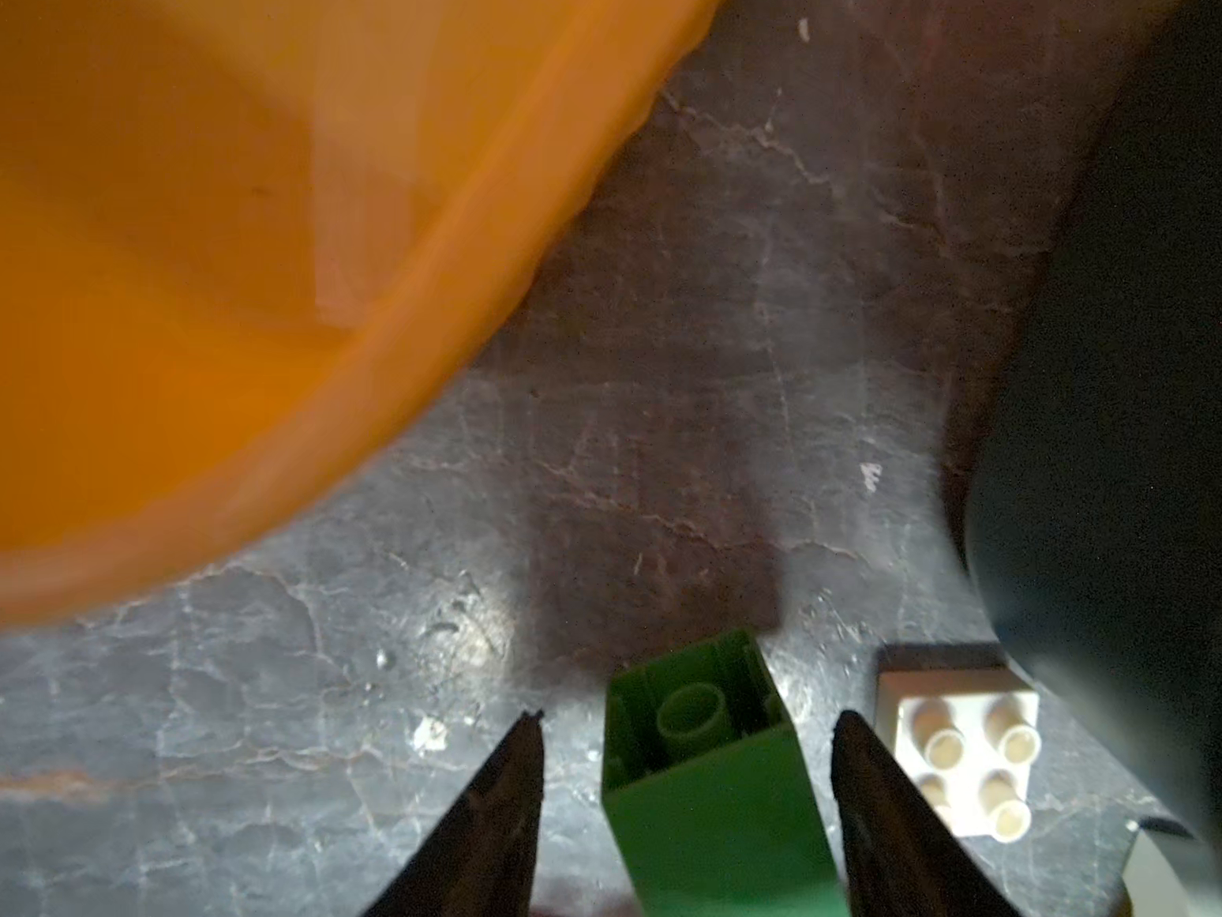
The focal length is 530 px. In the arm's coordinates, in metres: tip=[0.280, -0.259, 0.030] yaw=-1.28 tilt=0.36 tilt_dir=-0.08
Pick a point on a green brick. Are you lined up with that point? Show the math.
Green brick: pixel (716, 797)
Going straight down, the gripper lands at: (688, 739)
Offset right in the image ~ 0.003 m
Offset up in the image ~ -0.004 m
Image right, in the arm's axes = (cos(yaw), sin(yaw)) = (cos(-1.28), sin(-1.28)) = (0.287, -0.958)
Image up, in the arm's axes = (-sin(yaw), cos(yaw)) = (0.958, 0.287)
Move = offset right * image right + offset up * image up = 0.003 * (0.287, -0.958) + (-0.004) * (0.958, 0.287) = (-0.003, -0.004) m
New position = tip + move = (0.280, -0.259) + (-0.003, -0.004) = (0.277, -0.263) m
Distance to move = sqrt((-0.003)**2 + (-0.004)**2) = 0.005 m
Lined up (within 0.02 m)? 0.005 < 0.02, so yes
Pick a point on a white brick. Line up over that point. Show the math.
White brick: pixel (965, 749)
Going straight down, the gripper lands at: (688, 739)
Offset right in the image ~ 0.059 m
Offset up in the image ~ -0.012 m
Image right, in the arm's axes = (cos(yaw), sin(yaw)) = (cos(-1.28), sin(-1.28)) = (0.287, -0.958)
Image up, in the arm's axes = (-sin(yaw), cos(yaw)) = (0.958, 0.287)
Move = offset right * image right + offset up * image up = 0.059 * (0.287, -0.958) + (-0.012) * (0.958, 0.287) = (0.005, -0.060) m
New position = tip + move = (0.280, -0.259) + (0.005, -0.060) = (0.285, -0.319) m
Distance to move = sqrt(0.005**2 + (-0.060)**2) = 0.060 m
Lined up to begin with (within 0.02 m)? 0.060 >= 0.02, so no
